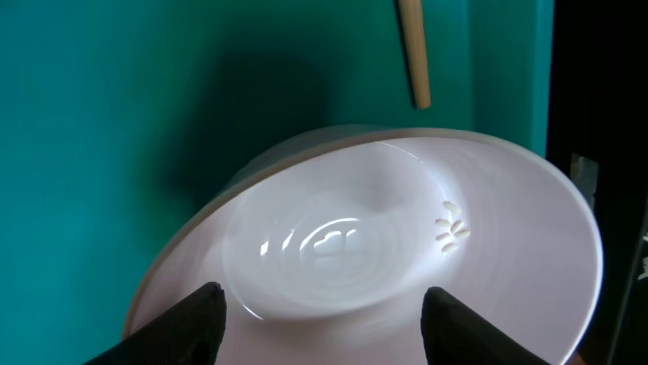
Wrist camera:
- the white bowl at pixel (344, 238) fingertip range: 3.5 centimetres
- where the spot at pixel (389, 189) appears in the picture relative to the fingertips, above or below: above
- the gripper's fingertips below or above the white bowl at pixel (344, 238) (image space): below
